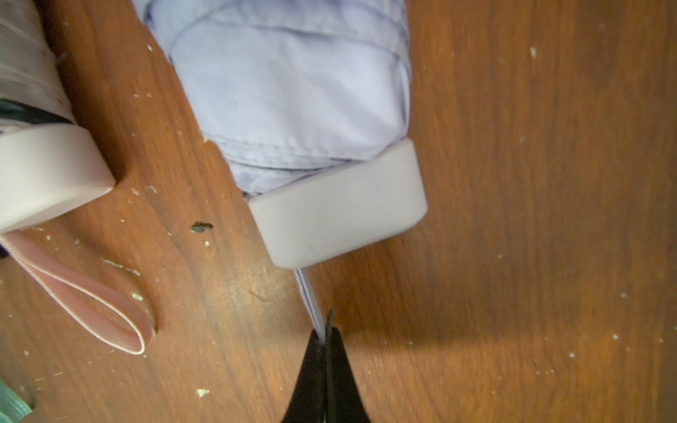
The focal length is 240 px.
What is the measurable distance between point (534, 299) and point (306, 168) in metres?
0.103

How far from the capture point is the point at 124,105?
9.3cm

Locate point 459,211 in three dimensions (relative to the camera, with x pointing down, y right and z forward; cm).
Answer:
(0.1, 5.0, 9.1)

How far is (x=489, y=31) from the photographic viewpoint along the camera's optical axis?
0.258 feet

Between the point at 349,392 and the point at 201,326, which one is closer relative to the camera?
the point at 349,392

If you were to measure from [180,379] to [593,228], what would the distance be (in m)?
0.190

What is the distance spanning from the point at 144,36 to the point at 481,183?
0.134m

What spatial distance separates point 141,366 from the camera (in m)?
0.120

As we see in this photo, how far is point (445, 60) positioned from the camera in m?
0.081

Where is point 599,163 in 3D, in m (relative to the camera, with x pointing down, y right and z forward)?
(-0.015, 0.095, 0.083)

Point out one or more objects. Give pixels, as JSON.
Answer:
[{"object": "lilac umbrella", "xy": [293, 92]}]

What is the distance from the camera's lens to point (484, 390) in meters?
0.105

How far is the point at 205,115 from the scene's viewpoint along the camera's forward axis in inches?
2.41

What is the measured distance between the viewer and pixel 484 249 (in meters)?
0.093

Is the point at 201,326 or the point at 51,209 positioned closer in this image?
the point at 51,209

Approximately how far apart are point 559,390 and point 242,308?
14.1 cm

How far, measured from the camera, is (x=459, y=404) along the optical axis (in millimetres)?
108

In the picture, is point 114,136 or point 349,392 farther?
point 114,136
